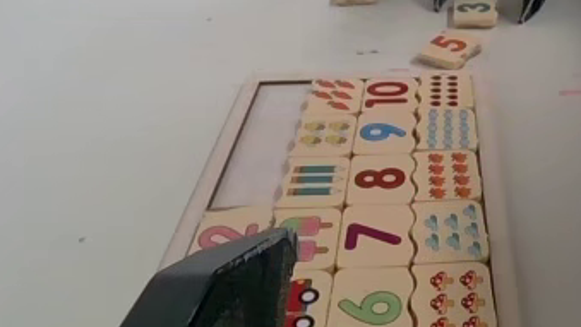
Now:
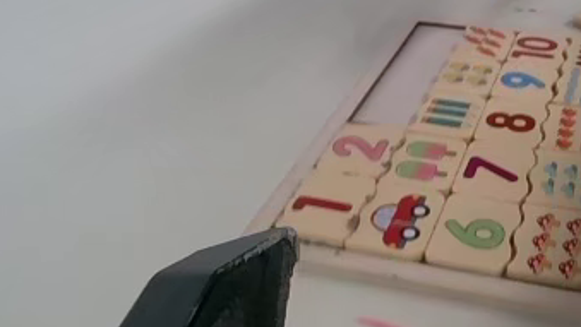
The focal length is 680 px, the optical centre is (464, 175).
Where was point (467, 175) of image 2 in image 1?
[348, 246]
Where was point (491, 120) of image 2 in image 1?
[359, 181]
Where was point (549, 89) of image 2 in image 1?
[410, 137]
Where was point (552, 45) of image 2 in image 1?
[403, 88]
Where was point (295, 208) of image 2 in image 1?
hidden
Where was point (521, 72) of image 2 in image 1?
[379, 123]
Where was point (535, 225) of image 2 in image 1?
[429, 286]
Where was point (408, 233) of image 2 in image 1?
[302, 324]
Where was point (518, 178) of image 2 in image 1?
[401, 239]
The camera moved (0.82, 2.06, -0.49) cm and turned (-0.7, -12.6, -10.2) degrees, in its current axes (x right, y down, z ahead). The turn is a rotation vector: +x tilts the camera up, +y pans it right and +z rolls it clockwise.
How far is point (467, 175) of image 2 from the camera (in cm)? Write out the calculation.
In image 1: (348, 246)
Lens distortion: small
With the camera's turn undone = (348, 246) rotated by (0.7, 12.6, 10.2) degrees = (488, 229)
Parallax in y = 229 - 175 = 54 px
Pixels from centre = 229 - 175 = 54 px
Depth = (focal length * move down - pixels from centre * move ahead) / parallax = (680 * 2.06 - 54 * (-0.49)) / 54 = (1400.8 - (-26.46)) / 54 = 1427.26 / 54 = 26.4 cm
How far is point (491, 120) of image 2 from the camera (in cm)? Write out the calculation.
In image 1: (359, 181)
Lens distortion: small
With the camera's turn undone = (359, 181) rotated by (0.7, 12.6, 10.2) degrees = (510, 167)
Parallax in y = 167 - 120 = 47 px
Pixels from centre = 167 - 175 = -8 px
Depth = (focal length * move down - pixels from centre * move ahead) / parallax = (680 * 2.06 - (-8) * (-0.49)) / 47 = (1400.8 - 3.92) / 47 = 1396.88 / 47 = 29.7 cm
